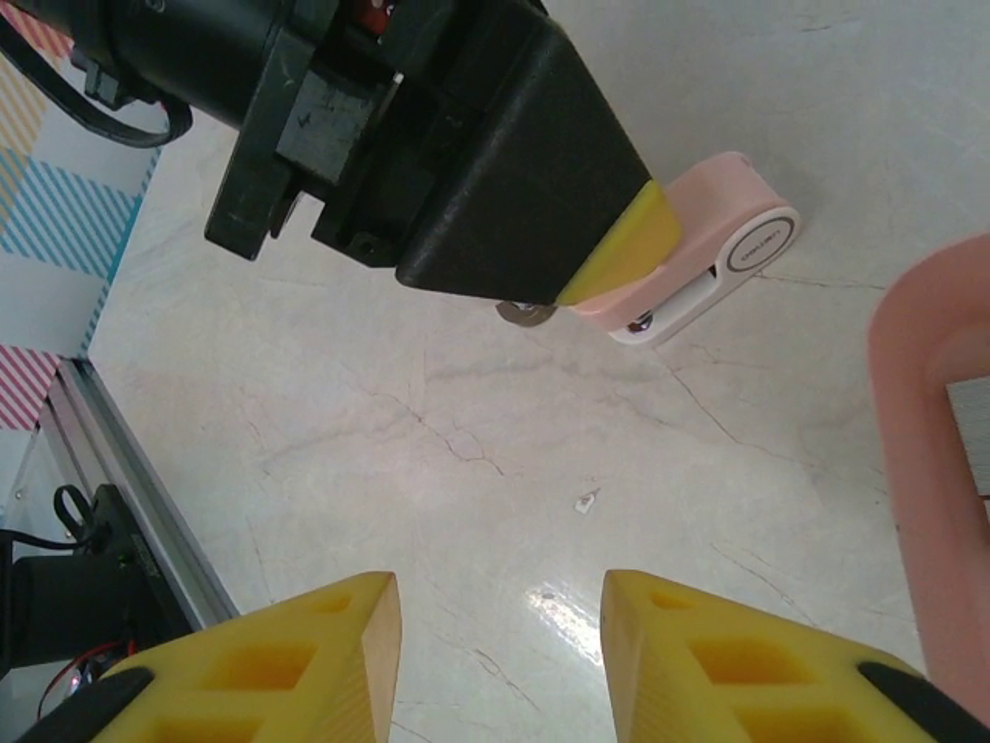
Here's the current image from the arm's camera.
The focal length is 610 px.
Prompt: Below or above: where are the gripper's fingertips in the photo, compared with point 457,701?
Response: above

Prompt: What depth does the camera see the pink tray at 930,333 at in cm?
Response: about 14.3 centimeters

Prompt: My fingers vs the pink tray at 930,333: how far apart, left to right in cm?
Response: 10.3 centimeters right

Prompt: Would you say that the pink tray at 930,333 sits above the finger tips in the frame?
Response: yes

